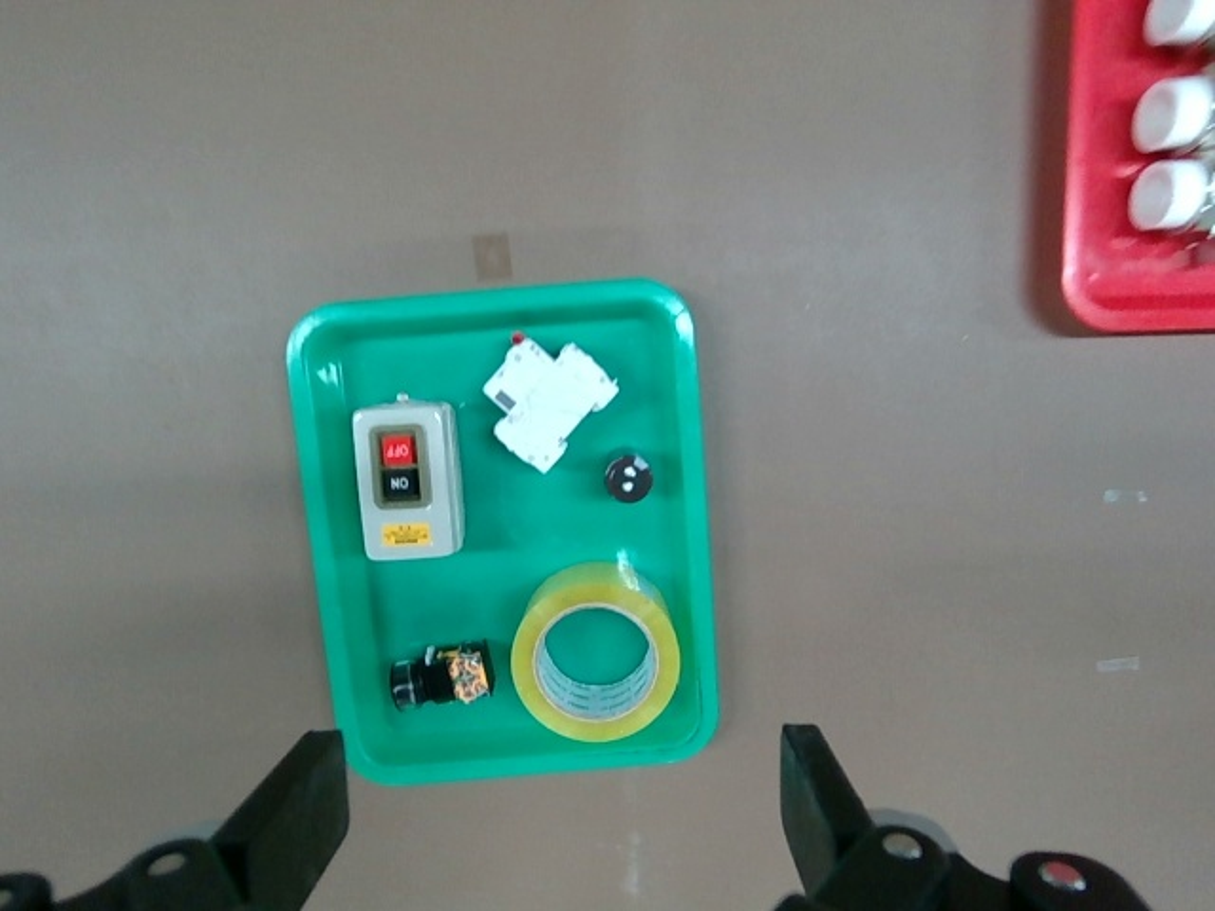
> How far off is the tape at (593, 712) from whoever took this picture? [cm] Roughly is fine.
Around 49 cm
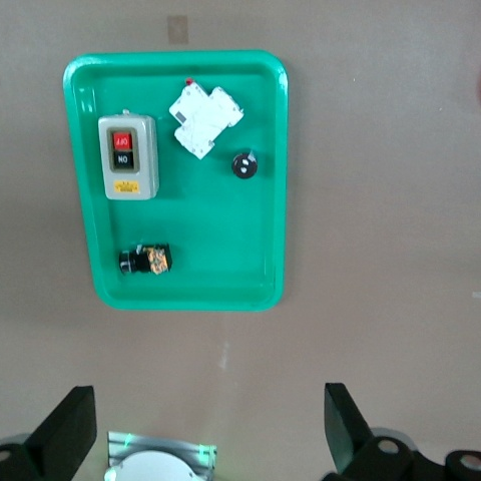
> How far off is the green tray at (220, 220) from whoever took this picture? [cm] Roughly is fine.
Around 52 cm
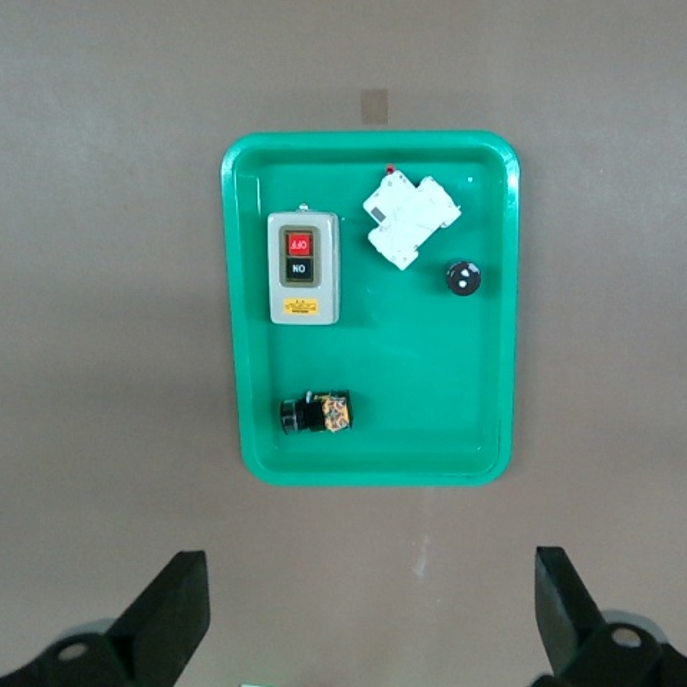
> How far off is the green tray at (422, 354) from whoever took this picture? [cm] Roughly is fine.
Around 54 cm
